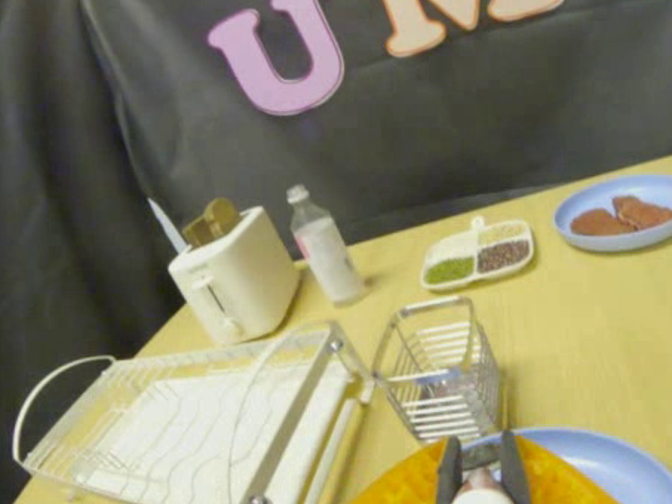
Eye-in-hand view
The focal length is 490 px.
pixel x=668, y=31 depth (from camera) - 62 centimeters
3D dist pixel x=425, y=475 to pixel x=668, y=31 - 90 centimeters
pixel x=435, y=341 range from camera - 43 centimeters
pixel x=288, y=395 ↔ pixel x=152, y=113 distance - 91 centimeters
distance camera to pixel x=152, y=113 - 111 centimeters
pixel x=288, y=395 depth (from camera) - 53 centimeters
